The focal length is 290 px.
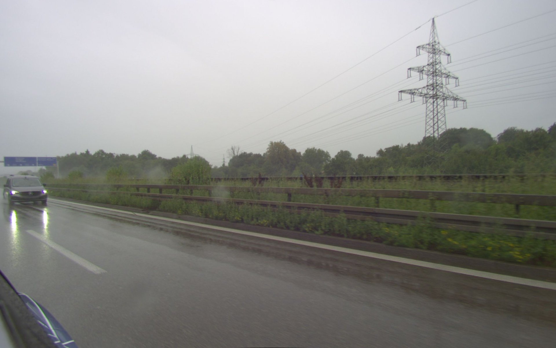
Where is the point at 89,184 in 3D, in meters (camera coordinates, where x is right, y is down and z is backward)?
(-12.87, 0.80, -20.20)

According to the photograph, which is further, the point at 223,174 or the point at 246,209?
the point at 223,174

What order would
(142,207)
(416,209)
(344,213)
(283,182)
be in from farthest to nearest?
1. (142,207)
2. (283,182)
3. (344,213)
4. (416,209)

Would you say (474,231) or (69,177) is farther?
(69,177)

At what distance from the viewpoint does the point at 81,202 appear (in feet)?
62.5

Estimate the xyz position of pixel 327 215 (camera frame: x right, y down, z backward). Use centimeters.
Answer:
(136, 105, -728)

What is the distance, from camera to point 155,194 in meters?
15.3

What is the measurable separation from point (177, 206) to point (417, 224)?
9.01 meters

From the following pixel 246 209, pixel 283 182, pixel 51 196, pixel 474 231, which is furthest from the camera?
pixel 51 196

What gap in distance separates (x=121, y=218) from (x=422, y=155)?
7152cm

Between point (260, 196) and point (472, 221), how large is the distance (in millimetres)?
5629

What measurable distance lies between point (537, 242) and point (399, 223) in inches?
87.3

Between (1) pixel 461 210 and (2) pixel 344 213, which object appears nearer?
(1) pixel 461 210

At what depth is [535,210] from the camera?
4.99 meters

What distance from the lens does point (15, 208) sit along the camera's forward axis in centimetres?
1900

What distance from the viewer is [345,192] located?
7342mm

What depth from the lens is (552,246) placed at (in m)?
4.55

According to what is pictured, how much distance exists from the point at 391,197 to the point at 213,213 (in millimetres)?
5918

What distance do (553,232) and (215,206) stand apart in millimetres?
8598

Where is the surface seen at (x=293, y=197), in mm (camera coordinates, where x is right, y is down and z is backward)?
(582, 716, -8652)

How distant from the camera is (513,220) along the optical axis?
493cm

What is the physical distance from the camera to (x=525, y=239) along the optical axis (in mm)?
4824

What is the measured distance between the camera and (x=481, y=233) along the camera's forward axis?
17.3ft
